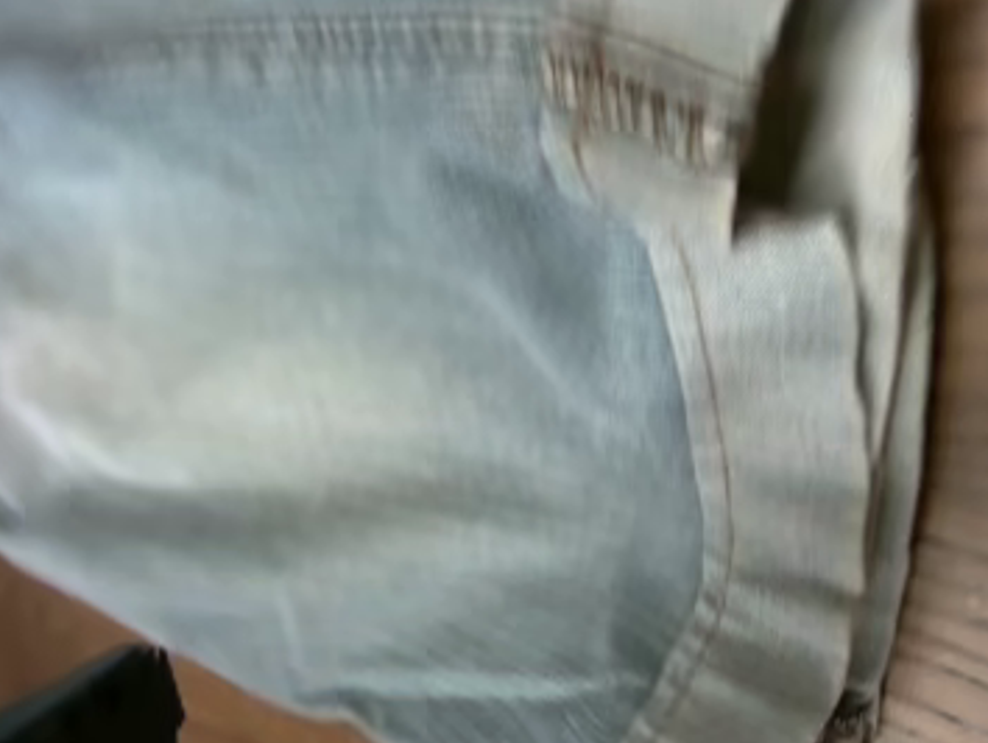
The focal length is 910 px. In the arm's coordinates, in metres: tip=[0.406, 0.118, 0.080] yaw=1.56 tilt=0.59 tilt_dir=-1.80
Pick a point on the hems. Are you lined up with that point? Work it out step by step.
Hems: at (785, 506)
Going straight down, the gripper lands at: (851, 445)
Gap right in the image ≈ -0.012 m
Gap up in the image ≈ -0.015 m
Image right, in the arm's axes = (cos(yaw), sin(yaw)) = (cos(1.56), sin(1.56)) = (0.011, 1.000)
Image up, in the arm's axes = (-sin(yaw), cos(yaw)) = (-1.000, 0.011)
Move = gap right · image right + gap up · image up = -0.012 · (0.011, 1.000) + (-0.015) · (-1.000, 0.011) = (0.015, -0.012) m
Target = tip + move = (0.406, 0.118) + (0.015, -0.012) = (0.421, 0.106) m
Length of the move = √(0.015² + (-0.012)²) = 0.019 m
Lined up (within 0.02 m)? 0.019 < 0.02, so yes
